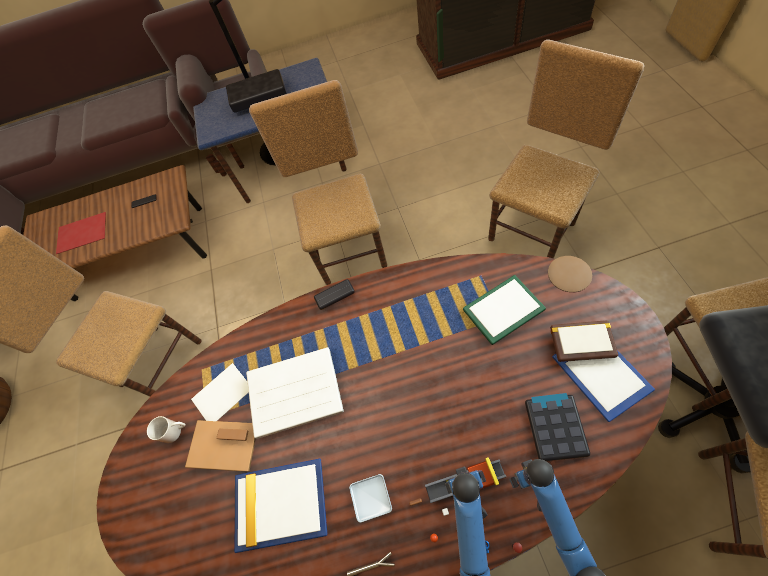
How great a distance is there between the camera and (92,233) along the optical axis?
2933 mm

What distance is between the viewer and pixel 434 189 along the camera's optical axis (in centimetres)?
321.5

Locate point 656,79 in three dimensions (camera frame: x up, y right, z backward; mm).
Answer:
(1652, 2159, -3423)

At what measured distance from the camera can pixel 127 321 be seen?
2414 mm

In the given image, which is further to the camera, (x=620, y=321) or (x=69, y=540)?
(x=69, y=540)

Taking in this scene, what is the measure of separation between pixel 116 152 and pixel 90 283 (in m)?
0.996

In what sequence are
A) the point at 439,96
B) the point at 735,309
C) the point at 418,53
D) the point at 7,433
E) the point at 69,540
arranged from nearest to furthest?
the point at 735,309 < the point at 69,540 < the point at 7,433 < the point at 439,96 < the point at 418,53

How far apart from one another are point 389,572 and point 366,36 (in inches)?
174.21

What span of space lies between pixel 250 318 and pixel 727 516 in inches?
110.51

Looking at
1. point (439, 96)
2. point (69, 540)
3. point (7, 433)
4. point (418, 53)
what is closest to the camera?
point (69, 540)

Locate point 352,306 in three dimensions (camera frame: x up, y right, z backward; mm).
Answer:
(-83, -141, -1940)

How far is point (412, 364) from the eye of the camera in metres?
1.773

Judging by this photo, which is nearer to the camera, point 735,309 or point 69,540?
point 735,309

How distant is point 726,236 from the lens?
2706 millimetres

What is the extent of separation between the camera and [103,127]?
124.33 inches

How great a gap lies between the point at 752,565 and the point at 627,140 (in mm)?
2641

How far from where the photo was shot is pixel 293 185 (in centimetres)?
343.8

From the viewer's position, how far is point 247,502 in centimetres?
158.4

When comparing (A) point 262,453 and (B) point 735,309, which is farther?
(B) point 735,309

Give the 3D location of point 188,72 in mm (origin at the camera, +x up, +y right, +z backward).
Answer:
(1511, -1370, -3028)

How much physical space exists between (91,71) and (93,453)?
108.25 inches

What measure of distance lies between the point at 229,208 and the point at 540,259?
248.3cm

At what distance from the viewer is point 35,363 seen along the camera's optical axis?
9.806 ft
